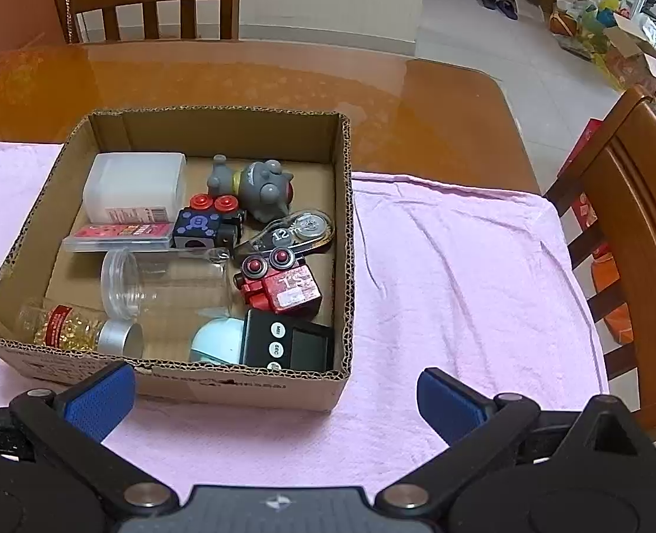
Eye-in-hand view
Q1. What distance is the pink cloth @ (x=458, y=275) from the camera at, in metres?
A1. 0.376 m, roughly.

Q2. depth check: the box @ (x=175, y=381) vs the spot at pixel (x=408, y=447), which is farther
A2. I think the spot at pixel (x=408, y=447).

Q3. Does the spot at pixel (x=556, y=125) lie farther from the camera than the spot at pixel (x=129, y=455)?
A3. yes

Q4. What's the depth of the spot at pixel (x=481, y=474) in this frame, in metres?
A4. 0.066 m, roughly.

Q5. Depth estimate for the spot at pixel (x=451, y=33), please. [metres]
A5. The camera is 2.270 m from the spot at pixel (x=451, y=33).

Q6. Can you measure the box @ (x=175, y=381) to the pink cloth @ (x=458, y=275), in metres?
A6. roughly 0.251 m

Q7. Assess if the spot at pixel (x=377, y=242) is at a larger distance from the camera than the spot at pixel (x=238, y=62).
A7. no

